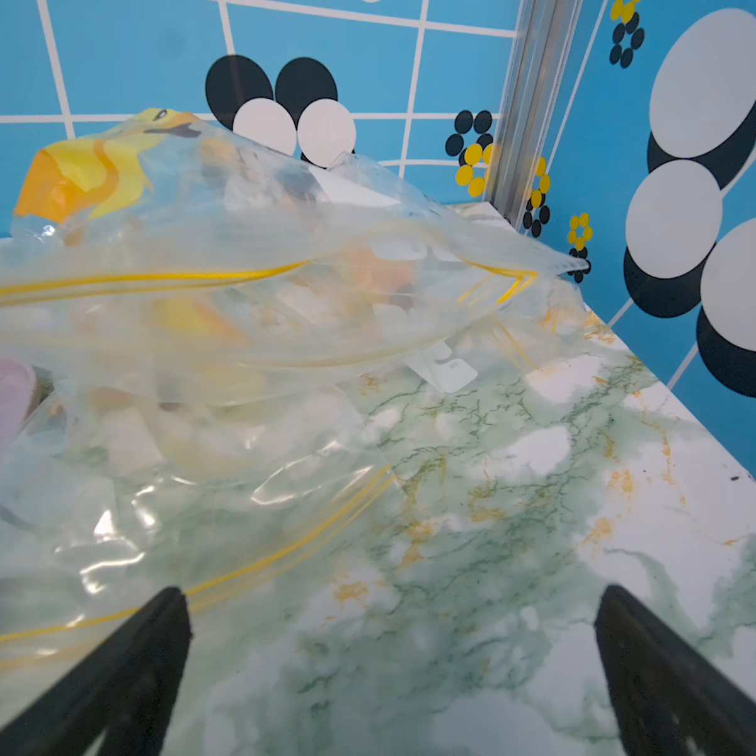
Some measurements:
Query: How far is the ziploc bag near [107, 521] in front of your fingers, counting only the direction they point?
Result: Estimated 7.4 cm.
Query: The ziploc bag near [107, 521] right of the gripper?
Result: No.
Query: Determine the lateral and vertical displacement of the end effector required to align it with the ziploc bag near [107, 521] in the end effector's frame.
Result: You'd move 12.1 cm to the left and 5.0 cm down.
